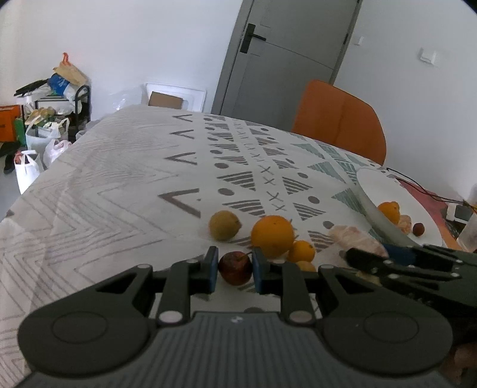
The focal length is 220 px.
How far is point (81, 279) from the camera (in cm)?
12.5
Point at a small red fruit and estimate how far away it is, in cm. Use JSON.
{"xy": [235, 267], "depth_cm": 13.1}
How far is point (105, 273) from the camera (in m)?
0.14
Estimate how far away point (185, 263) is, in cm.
9.8
